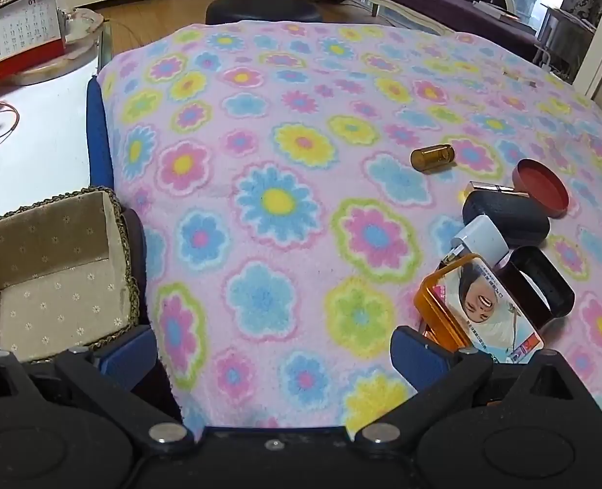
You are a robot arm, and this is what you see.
- Of the orange-edged box and pixel (178, 366), which sits deeper in the scene? Write "N/A" for anything that's not in the picture.
- pixel (178, 366)
- Along the viewing direction, how far away is pixel (408, 229), in inches?
- 11.2 inches
- Give the pixel coordinates of the flowered blanket. Write "N/A" for anything that's not in the picture.
- (278, 123)
- Is there a small brown bottle in view?
- yes
